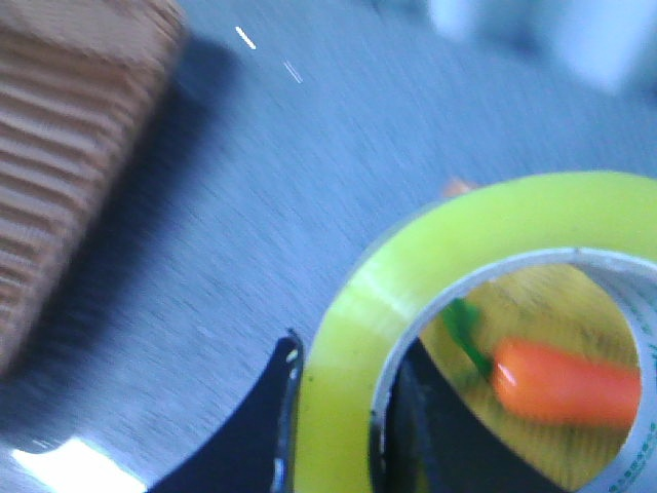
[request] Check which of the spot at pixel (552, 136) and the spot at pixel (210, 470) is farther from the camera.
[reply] the spot at pixel (552, 136)
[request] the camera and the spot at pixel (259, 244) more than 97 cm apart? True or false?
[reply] false
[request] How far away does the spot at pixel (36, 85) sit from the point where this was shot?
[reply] around 44.7 cm
